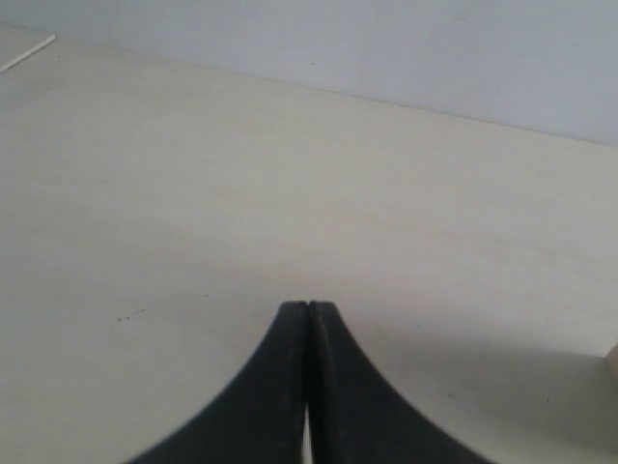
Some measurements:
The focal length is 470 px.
- camera-to-surface at column 461, row 209 distance: 484mm
- the surface at column 332, row 56 depth value: 638mm
- the surface at column 303, row 292 camera depth: 360mm
- the surface at column 543, row 446 depth value: 293mm
